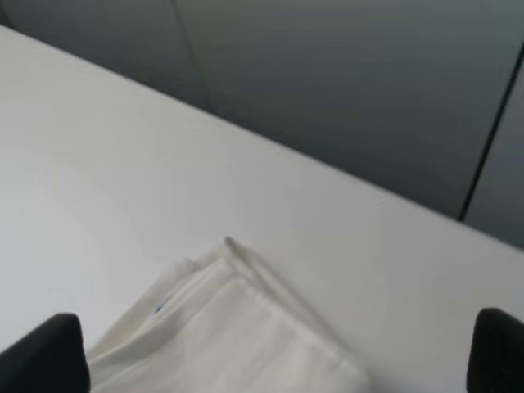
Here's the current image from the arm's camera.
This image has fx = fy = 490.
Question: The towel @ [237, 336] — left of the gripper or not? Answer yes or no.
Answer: Yes

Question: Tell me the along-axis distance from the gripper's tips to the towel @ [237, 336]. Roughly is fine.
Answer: 0.17 metres

